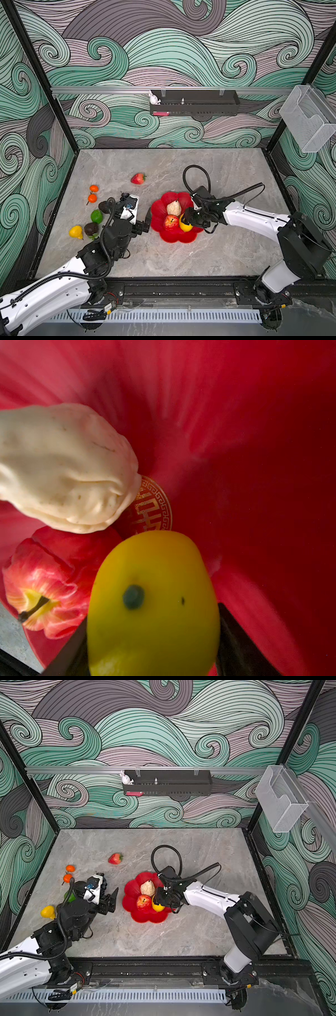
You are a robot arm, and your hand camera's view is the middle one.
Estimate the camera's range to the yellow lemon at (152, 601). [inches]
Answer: The camera is 2.6 inches from the yellow lemon at (152, 601).
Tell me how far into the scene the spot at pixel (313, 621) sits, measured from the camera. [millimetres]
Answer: The depth is 85 millimetres.
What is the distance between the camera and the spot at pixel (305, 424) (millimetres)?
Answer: 72 millimetres.
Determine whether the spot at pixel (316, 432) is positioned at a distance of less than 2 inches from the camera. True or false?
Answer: false
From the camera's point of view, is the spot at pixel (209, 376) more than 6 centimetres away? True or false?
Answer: true
